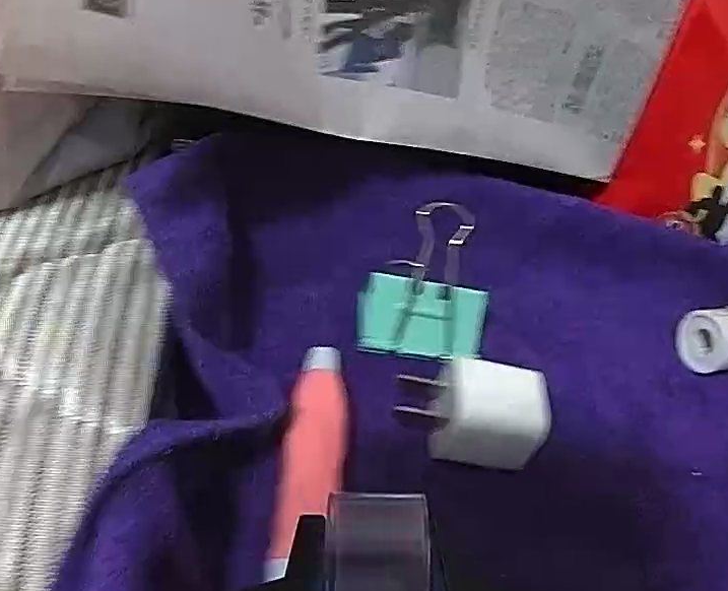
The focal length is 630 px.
camera range to the plug (centimeters): 17
estimated depth of the purple towel @ [639, 515] (centimeters): 19
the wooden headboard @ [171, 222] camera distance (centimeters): no wooden headboard in view
real distance the surface at [215, 377] to the surface at [393, 15] (centimeters): 14
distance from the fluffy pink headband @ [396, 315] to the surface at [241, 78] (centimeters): no fluffy pink headband in this image
